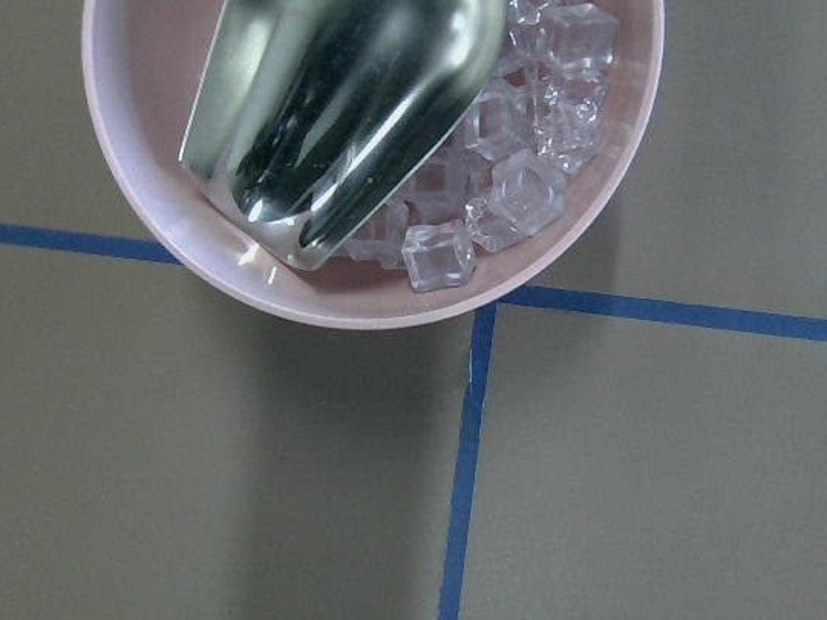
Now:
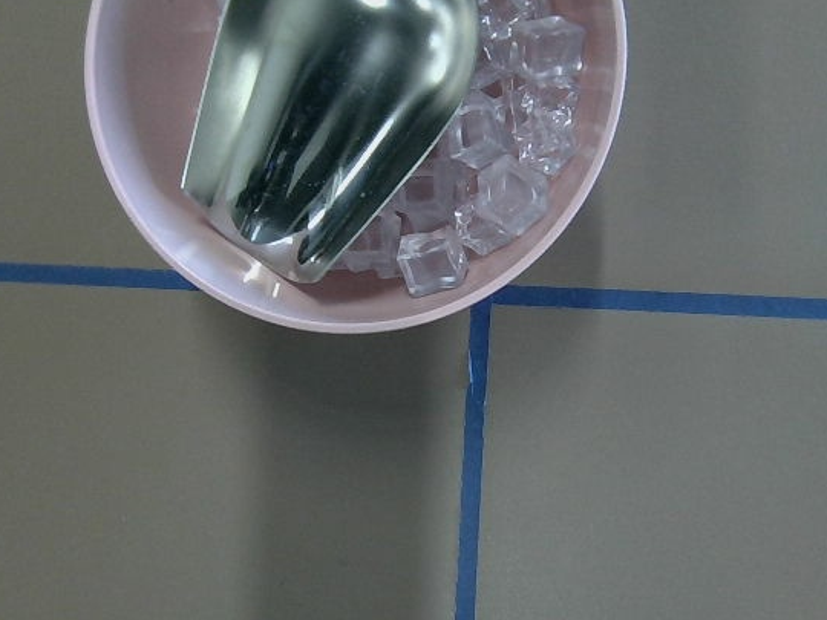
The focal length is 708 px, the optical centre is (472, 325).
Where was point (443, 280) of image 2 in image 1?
[448, 277]
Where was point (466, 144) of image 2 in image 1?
[483, 134]
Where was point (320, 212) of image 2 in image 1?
[325, 194]
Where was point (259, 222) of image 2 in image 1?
[259, 200]
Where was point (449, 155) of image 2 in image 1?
[464, 145]
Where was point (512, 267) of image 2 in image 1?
[523, 270]
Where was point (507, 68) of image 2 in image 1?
[533, 55]
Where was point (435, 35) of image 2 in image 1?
[459, 15]
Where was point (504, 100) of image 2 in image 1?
[527, 89]
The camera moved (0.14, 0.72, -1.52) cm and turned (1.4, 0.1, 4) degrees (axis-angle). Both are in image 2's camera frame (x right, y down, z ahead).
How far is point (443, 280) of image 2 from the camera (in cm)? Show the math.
Match in image 1: (448, 277)
Lens distortion: small
Corrected for the turn = (448, 277) rotated by (-1.4, -0.1, -4) degrees = (444, 296)
Shift in y = 296 − 280 = 16 px
Pixels from centre = 296 − 325 = -29 px
Depth = (focal length × move down − pixels from centre × move ahead) / shift = (708 × 0.72 − (-29) × (-1.52)) / 16 = (509.76 − 44.08) / 16 = 465.68 / 16 = 29.1 cm
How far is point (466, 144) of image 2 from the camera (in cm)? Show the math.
Match in image 1: (483, 134)
Lens distortion: small
Corrected for the turn = (483, 134) rotated by (-1.4, -0.1, -4) degrees = (469, 152)
Shift in y = 152 − 144 = 8 px, too small to triangulate
Depth ≈ 30.0 cm
